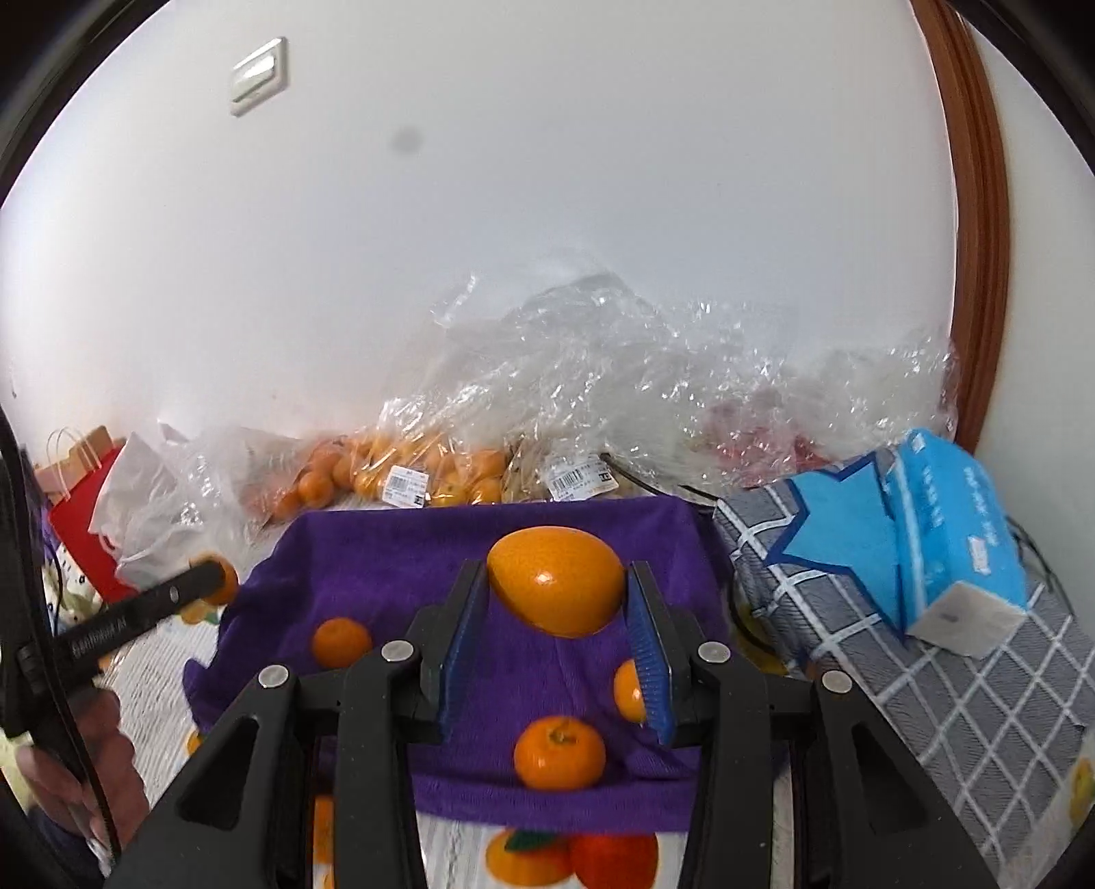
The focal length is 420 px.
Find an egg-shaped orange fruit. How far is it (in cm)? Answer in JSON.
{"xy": [556, 580], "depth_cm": 10.5}
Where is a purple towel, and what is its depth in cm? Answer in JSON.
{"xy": [384, 567], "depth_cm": 31.7}
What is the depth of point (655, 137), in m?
0.287
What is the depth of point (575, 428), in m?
0.368
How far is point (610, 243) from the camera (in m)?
0.349
